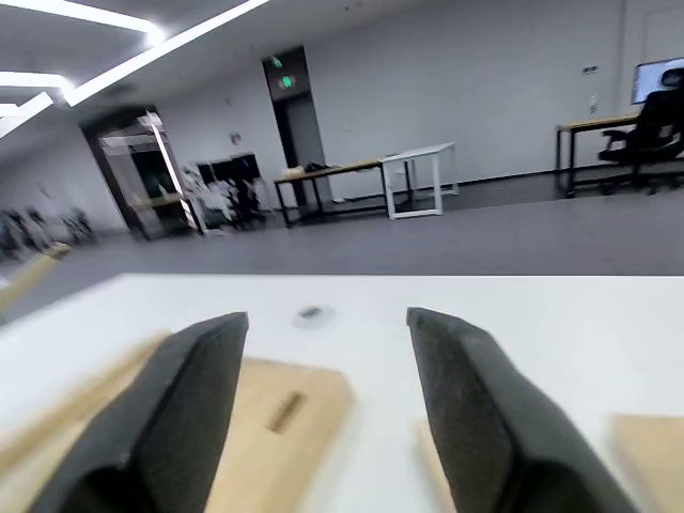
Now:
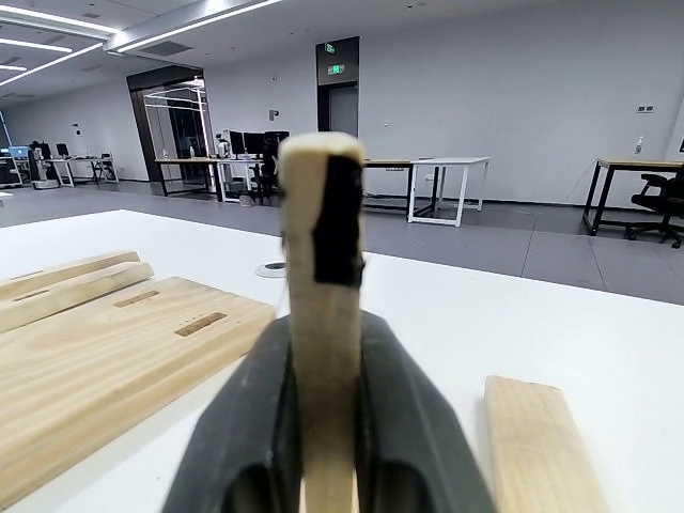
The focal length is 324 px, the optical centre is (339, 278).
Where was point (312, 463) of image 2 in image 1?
out of view
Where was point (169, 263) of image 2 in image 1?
hidden
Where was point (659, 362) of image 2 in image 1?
out of view
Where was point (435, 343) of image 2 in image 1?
hidden
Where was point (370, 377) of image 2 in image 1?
on the gripper
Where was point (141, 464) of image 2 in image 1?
out of view
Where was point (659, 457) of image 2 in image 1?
out of view
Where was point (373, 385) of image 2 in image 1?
on the gripper
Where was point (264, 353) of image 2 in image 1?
on the gripper
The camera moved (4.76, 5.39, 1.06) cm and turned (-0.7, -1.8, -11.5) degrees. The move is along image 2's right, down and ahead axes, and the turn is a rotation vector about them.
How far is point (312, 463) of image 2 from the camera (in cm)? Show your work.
Match in image 1: out of view, so can't triangulate
Depth ≈ 7.1 cm
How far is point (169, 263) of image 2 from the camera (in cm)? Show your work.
Match in image 1: hidden, so can't triangulate
Depth ≈ 49.2 cm
